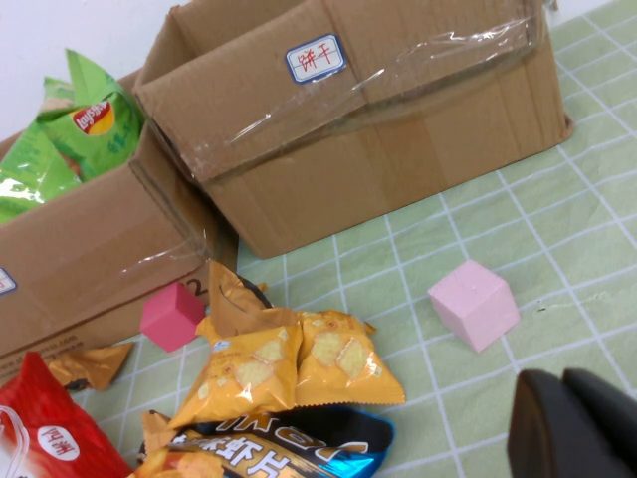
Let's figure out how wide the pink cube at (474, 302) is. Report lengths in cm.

About 4.8 cm

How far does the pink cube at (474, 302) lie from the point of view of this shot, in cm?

About 36.5 cm

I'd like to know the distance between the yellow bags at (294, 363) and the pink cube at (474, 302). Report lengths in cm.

About 11.5 cm

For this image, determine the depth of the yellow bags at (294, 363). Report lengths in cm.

About 36.6 cm

